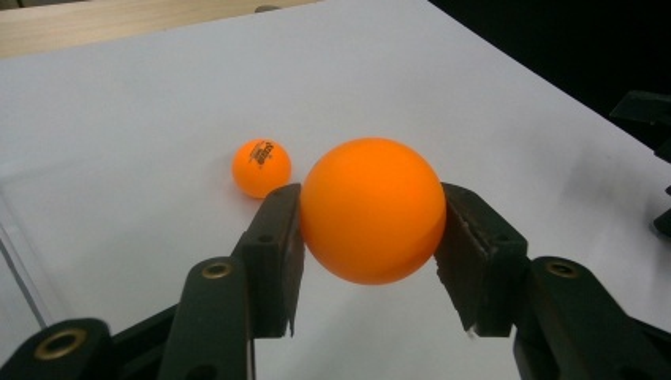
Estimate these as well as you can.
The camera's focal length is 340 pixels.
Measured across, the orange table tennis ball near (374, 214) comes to 3 centimeters.
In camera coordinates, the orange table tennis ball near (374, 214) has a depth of 7 centimeters.
